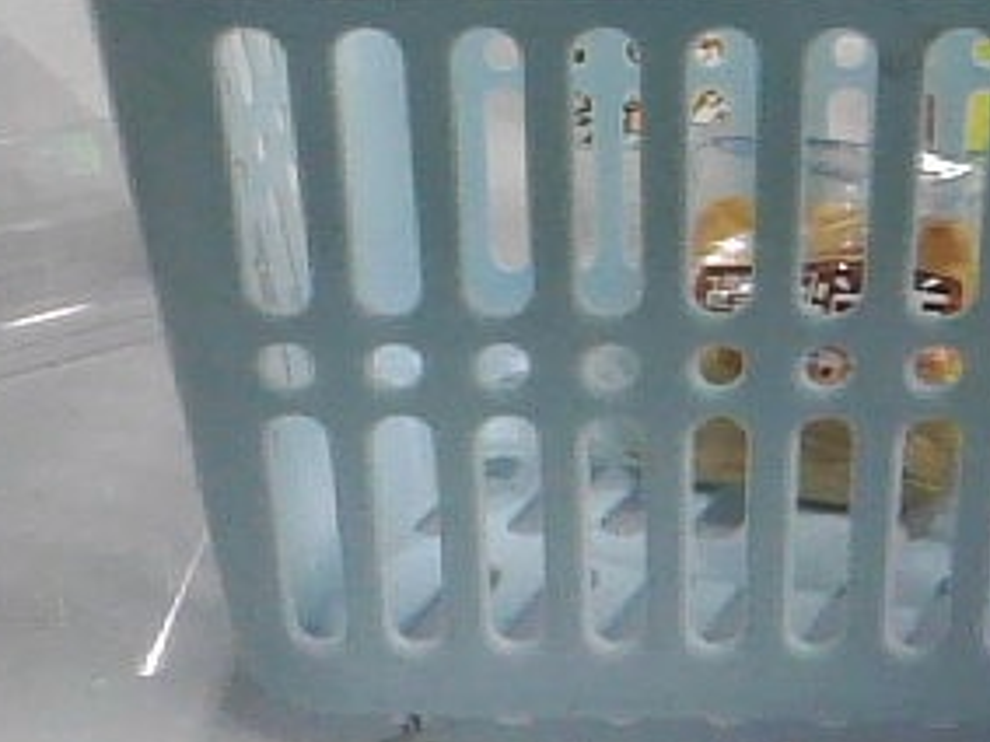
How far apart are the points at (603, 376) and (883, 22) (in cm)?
8.1
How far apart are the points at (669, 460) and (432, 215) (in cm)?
6.3
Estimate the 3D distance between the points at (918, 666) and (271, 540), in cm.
12.5
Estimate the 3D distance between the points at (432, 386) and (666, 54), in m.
0.075
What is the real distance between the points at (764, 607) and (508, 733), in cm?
6.6
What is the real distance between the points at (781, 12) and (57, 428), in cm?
27.8
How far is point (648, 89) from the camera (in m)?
0.279
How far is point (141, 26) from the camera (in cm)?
28.0
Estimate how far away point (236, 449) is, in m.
0.316
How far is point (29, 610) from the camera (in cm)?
39.1
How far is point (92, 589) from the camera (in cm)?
39.7
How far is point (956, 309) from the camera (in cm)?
29.5
